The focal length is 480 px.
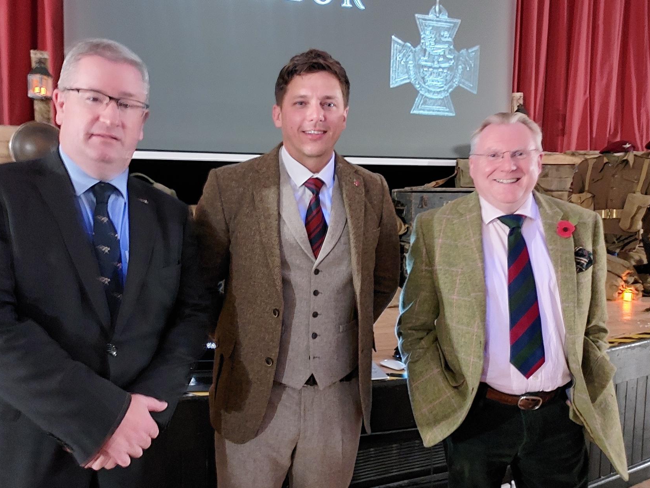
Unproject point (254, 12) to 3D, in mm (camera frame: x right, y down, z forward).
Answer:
(-510, -1670, 3483)

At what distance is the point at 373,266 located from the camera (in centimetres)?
136

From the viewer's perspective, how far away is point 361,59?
392 centimetres

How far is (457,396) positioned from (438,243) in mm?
427

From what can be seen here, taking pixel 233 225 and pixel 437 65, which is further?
pixel 437 65

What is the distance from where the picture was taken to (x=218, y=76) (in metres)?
3.44

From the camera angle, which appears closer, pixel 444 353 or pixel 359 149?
pixel 444 353

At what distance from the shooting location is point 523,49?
15.1 feet

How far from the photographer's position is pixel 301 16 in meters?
3.66

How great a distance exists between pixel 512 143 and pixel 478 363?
0.60 m

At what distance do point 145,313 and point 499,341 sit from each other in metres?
0.92

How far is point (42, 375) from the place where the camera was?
840mm

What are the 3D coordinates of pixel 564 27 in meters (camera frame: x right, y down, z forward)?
(2.31, -2.09, 4.72)

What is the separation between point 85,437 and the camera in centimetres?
86

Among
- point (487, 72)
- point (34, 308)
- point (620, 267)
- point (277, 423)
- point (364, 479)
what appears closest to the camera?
point (34, 308)

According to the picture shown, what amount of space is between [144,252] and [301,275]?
1.38ft

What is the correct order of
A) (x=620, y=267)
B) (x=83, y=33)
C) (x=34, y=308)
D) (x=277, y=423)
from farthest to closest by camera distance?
(x=620, y=267), (x=83, y=33), (x=277, y=423), (x=34, y=308)

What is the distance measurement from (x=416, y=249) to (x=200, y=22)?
2666 millimetres

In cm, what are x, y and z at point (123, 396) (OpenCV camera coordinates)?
(-38, 29, 91)

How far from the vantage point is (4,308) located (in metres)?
0.85

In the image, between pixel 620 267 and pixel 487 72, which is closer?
pixel 620 267

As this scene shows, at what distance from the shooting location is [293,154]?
1329mm

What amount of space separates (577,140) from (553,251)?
4.28 metres
